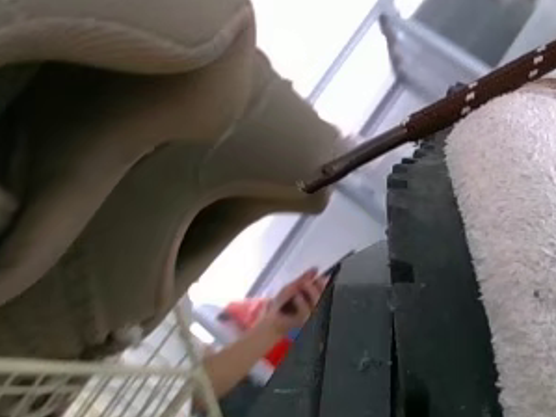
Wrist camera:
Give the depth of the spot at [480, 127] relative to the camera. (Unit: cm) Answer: 7.7
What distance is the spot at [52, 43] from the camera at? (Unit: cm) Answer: 14.4
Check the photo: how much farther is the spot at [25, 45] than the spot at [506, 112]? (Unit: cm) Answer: 6.6
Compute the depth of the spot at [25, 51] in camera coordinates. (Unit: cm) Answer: 14.3
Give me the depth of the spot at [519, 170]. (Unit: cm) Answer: 7.0
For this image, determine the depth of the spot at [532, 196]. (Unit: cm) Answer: 6.7
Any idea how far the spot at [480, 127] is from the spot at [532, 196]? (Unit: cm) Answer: 1.2
